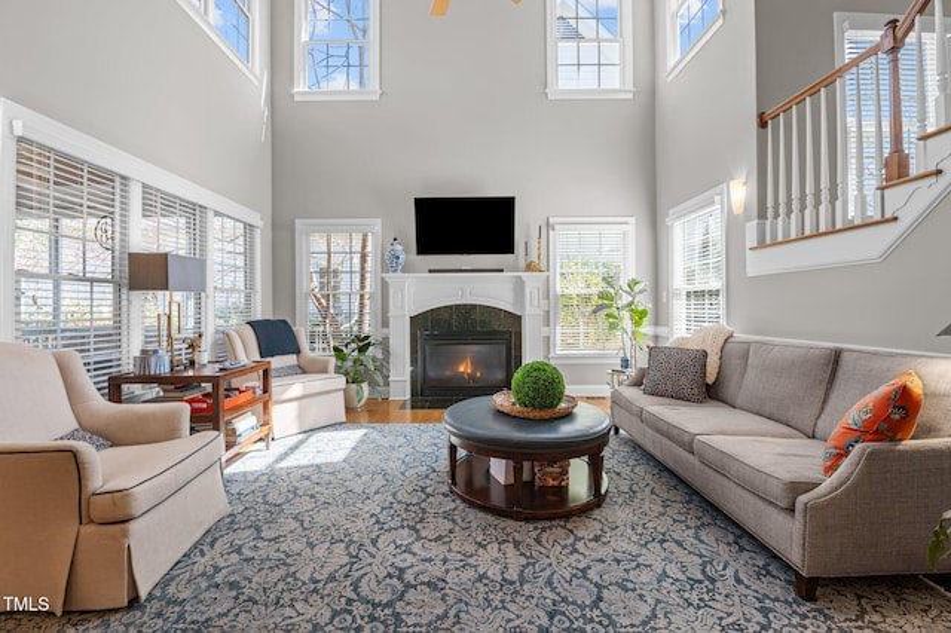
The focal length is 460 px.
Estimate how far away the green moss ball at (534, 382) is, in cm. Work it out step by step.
Edges: (510, 385), (565, 386)
True span ≈ 33.5 cm
Span in the image = sqrt((565 - 510)^2 + (386 - 385)^2) = 55 px
Depth = focal length * true span / span in the image = 460 * 33.5 / 55 = 280.2 cm
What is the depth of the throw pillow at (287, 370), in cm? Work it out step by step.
Edges: (272, 373), (301, 368)
True span ≈ 29.3 cm
Span in the image = sqrt((301 - 272)^2 + (373 - 368)^2) = 29 px
Depth = focal length * true span / span in the image = 460 * 29.3 / 29 = 464.8 cm
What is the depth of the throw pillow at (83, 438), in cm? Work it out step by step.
Edges: (63, 434), (110, 446)
True span ≈ 24.1 cm
Span in the image = sqrt((110 - 63)^2 + (446 - 434)^2) = 49 px
Depth = focal length * true span / span in the image = 460 * 24.1 / 49 = 226.2 cm
